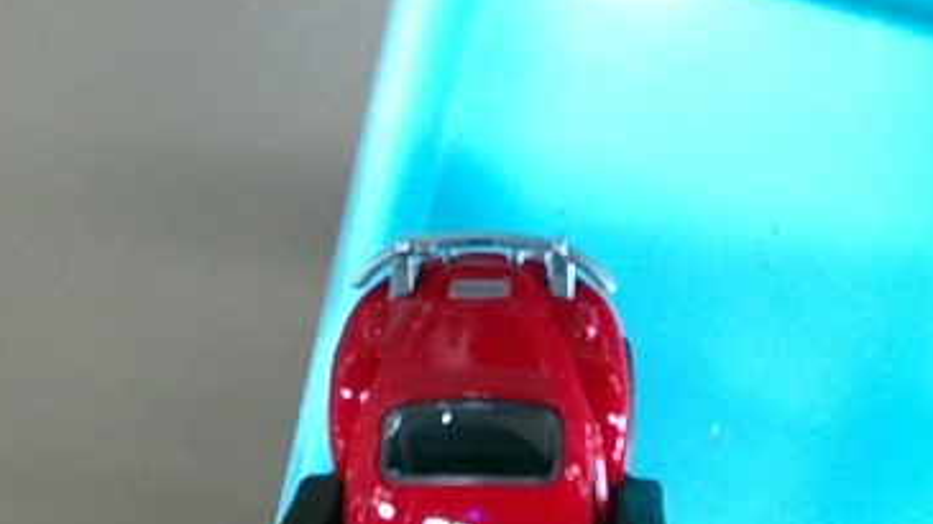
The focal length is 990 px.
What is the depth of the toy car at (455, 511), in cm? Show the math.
True span ≈ 3.6 cm
Edge pixels: (346, 511), (607, 511)
Apparent span = 607 - 346 = 261 px
Distance from the camera = focal length · true span / apparent span = 990 · 3.6 / 261 = 13.7 cm
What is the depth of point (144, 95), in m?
0.302
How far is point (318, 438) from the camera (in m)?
0.209
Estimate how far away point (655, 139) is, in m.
0.307
